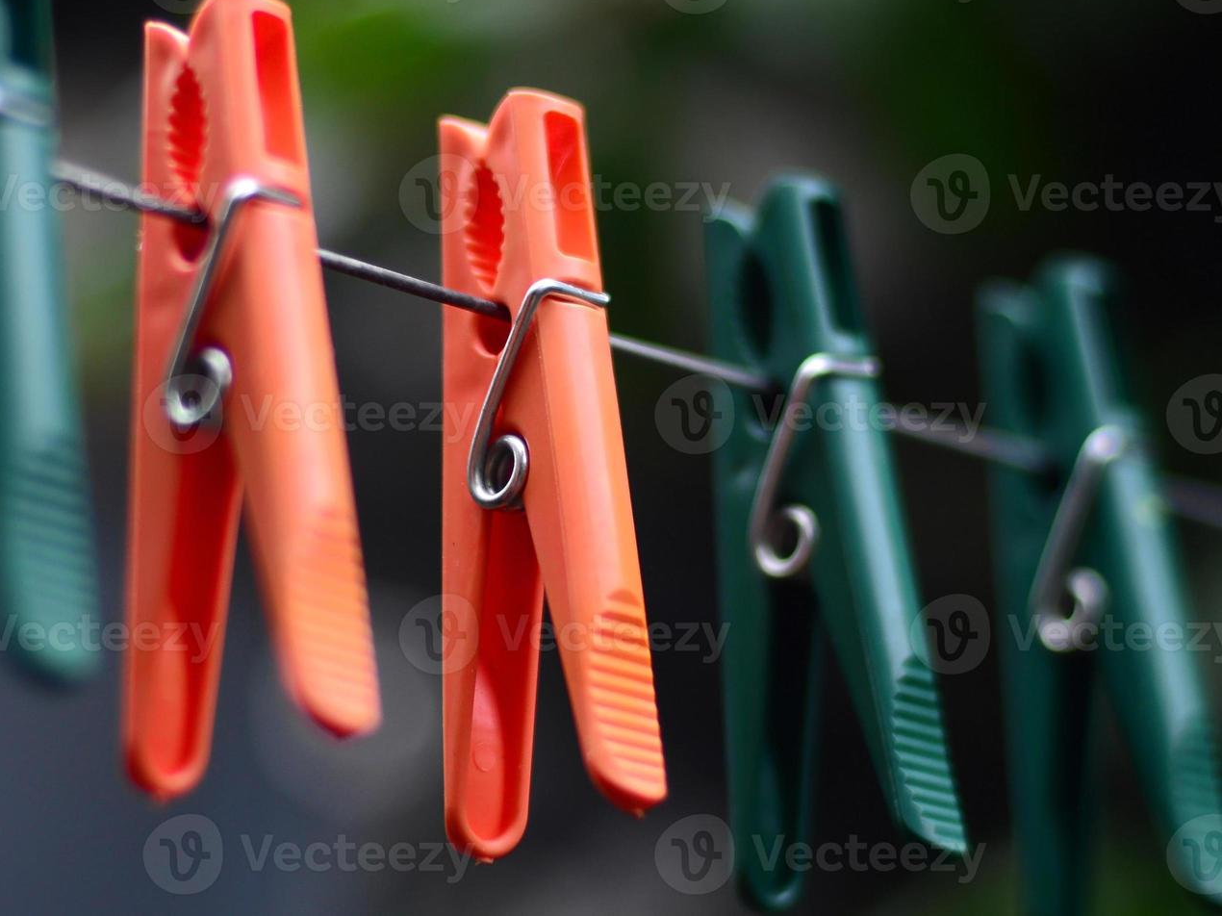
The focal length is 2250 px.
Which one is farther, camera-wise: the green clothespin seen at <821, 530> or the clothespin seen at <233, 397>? the green clothespin
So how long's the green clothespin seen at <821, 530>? It measures roughly 7.6 cm.
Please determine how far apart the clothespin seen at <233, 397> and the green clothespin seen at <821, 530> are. Close to 7.1 cm.
